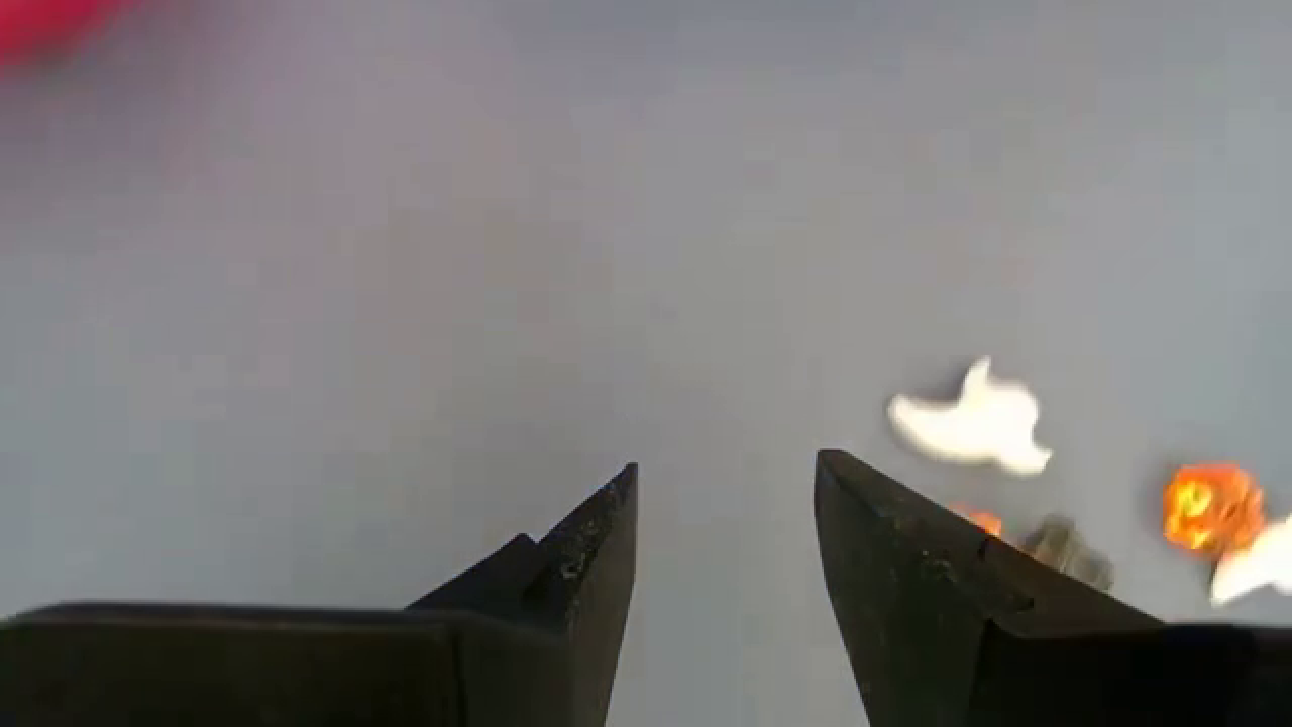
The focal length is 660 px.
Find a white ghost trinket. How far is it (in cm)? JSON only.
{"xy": [972, 431], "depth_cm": 15.8}
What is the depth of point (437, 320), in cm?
13.0
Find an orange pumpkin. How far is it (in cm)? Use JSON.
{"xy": [1214, 497], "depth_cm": 17.0}
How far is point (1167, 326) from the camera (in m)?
0.182
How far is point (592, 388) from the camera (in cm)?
13.7
